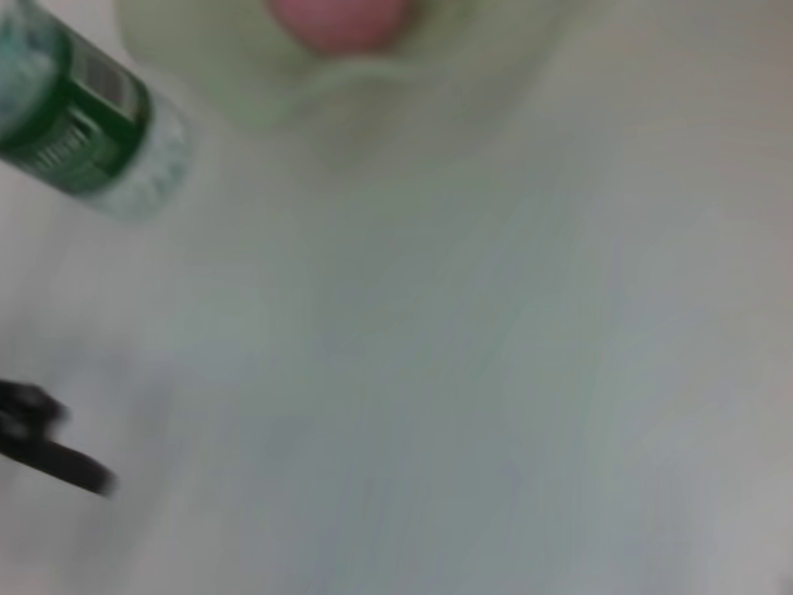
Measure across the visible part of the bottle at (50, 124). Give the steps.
Physical size ≈ 5.6 cm
Edge pixels: (27, 172), (91, 44)
Apparent size = √((91 − 27)² + (172 − 44)²) = 143 px
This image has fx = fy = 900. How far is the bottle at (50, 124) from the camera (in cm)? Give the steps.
Distance = focal length × physical size / apparent size = 900 × 5.6 / 143 = 35.2 cm
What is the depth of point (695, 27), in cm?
33.0
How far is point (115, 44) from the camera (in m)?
0.451
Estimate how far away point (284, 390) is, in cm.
35.7
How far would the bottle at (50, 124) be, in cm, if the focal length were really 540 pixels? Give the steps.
Distance = focal length × physical size / apparent size = 540 × 5.6 / 143 = 21.1 cm
